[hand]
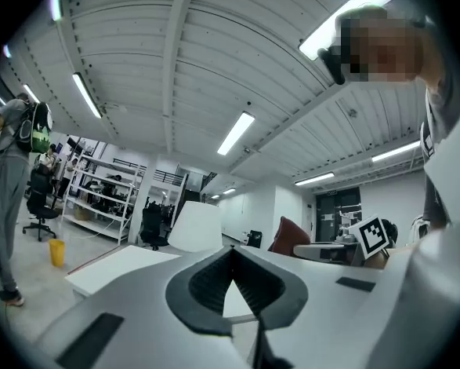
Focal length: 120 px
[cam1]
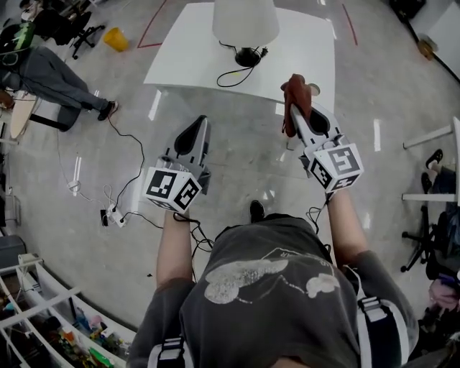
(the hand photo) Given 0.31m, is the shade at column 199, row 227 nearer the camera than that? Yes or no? No.
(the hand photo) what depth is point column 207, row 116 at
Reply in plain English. The depth at point column 207, row 116 is 2.10m.
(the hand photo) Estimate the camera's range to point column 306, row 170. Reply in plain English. Point column 306, row 170 lies at roughly 3.30m from the camera.
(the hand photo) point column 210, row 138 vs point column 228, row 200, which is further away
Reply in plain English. Between point column 210, row 138 and point column 228, row 200, the more distant from the lens is point column 228, row 200.
